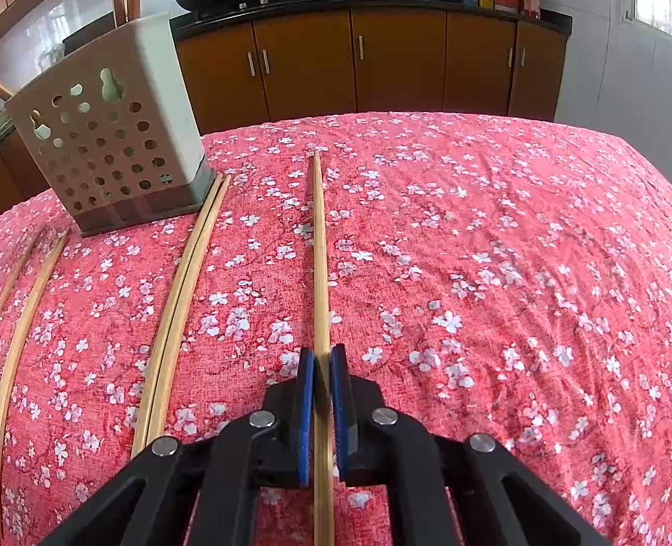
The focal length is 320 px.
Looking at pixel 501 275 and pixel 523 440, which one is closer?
pixel 523 440

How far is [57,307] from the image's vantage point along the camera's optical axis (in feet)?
0.511

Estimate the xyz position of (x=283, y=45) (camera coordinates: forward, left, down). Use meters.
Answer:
(0.977, 0.191, -0.881)

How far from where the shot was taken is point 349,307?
0.481 ft

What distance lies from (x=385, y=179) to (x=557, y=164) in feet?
0.610

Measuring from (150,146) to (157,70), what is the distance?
0.167 feet

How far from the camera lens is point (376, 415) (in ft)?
0.237

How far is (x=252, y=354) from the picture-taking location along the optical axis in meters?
0.133

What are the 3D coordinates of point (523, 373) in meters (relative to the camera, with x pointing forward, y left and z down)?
(0.115, -0.082, 0.043)

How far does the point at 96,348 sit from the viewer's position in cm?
13.5

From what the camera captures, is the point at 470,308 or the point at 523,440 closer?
the point at 523,440

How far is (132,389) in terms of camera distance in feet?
0.395

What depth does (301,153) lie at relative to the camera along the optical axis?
0.249 meters

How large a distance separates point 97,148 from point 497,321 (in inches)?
10.16

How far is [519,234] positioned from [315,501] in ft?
0.598

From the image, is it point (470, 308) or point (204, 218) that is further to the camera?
point (204, 218)

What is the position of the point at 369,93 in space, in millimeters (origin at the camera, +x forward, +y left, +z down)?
(1189, -148, -765)

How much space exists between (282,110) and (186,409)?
1318 mm

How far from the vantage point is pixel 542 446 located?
0.301 ft

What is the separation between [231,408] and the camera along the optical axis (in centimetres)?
11.6

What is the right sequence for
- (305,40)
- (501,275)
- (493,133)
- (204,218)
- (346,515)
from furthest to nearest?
(305,40) > (493,133) > (204,218) > (501,275) > (346,515)

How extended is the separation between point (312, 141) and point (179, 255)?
0.513 feet

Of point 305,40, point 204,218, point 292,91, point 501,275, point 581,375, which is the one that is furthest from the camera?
point 292,91
